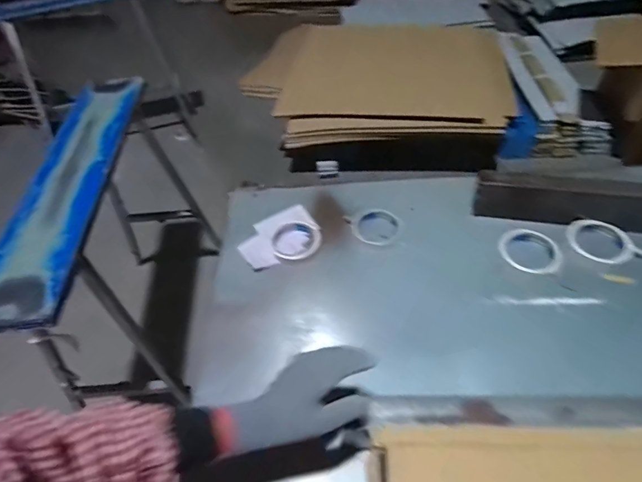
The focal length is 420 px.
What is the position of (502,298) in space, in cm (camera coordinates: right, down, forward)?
(29.2, 9.3, 70.4)

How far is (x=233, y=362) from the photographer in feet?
2.42

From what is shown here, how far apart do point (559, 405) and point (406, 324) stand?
0.883 ft

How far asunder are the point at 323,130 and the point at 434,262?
1442 mm

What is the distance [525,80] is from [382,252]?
177.7 cm

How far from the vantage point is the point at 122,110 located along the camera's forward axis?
3.875ft

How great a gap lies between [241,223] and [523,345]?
1.699 ft

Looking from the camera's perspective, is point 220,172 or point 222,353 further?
point 220,172

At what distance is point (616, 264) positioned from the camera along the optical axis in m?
0.70

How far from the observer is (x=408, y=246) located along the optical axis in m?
0.77

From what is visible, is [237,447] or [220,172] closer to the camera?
[237,447]

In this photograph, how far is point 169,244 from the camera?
67.63 inches

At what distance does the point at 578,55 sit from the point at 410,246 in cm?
228.5

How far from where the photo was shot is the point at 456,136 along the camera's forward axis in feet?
6.28

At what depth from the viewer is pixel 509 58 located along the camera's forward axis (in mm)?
2215

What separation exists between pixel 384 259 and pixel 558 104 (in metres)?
1.76

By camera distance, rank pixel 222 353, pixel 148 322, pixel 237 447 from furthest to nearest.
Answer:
pixel 148 322, pixel 222 353, pixel 237 447

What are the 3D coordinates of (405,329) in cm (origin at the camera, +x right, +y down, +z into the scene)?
(14.4, 15.1, 73.6)

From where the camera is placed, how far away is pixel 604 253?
710 millimetres

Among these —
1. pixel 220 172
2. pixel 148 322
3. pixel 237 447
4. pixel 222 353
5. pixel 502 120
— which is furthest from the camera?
pixel 220 172

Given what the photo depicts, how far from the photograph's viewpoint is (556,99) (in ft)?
6.79

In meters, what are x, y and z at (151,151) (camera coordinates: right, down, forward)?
(-0.598, -0.313, 1.460)

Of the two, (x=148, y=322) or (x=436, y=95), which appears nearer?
(x=148, y=322)
